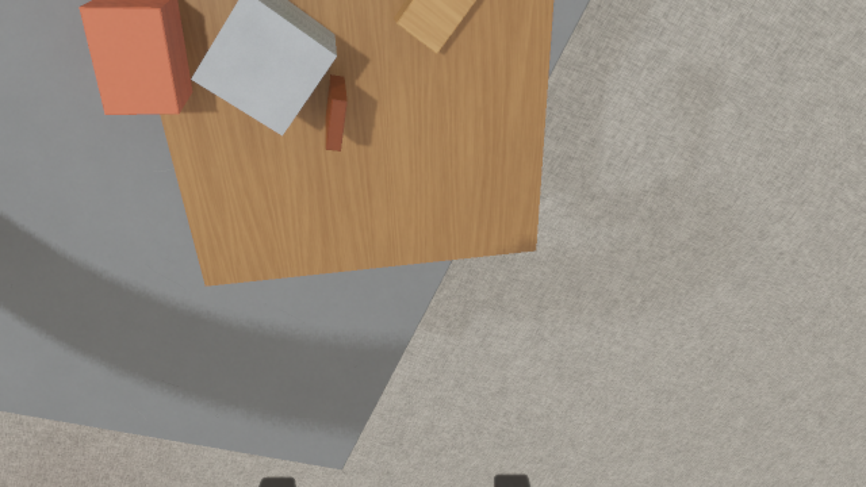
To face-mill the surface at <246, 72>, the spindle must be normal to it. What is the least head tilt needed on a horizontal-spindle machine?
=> about 90 deg
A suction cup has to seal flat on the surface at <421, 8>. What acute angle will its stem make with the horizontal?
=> about 90 deg
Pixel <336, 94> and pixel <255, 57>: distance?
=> about 2 inches
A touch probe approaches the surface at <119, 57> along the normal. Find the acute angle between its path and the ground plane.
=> about 90 deg
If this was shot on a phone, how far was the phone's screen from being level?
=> about 32 deg
